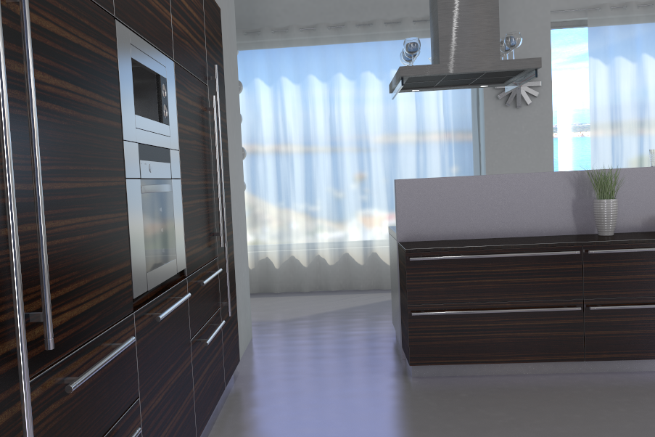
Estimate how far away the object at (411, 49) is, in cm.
472.0
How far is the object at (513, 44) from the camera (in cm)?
470.0
